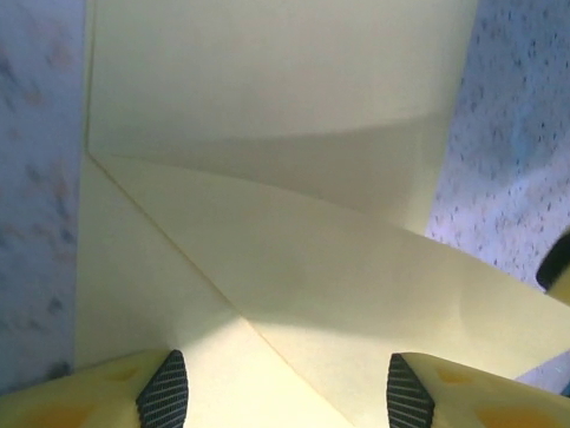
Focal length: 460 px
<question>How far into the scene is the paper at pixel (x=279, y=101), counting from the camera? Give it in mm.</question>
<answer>It's 93 mm away.</answer>
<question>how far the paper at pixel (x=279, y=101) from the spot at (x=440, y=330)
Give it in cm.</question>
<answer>I'd say 10.0 cm.</answer>
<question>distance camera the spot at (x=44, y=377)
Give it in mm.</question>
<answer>77 mm.</answer>
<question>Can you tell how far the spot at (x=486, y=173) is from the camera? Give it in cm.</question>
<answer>Estimated at 16.0 cm.</answer>
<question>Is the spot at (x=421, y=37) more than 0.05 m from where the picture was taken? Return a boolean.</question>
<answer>true</answer>
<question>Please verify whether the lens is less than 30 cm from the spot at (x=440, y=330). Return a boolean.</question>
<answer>true</answer>
